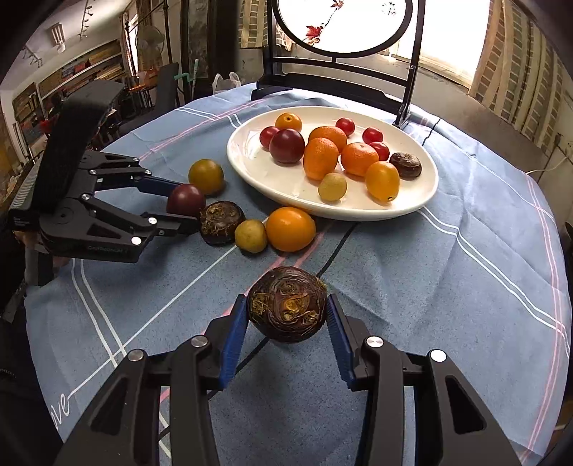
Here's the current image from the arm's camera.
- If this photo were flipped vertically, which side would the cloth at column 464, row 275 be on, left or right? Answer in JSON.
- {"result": "right"}
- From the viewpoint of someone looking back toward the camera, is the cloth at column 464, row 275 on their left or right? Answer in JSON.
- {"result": "left"}
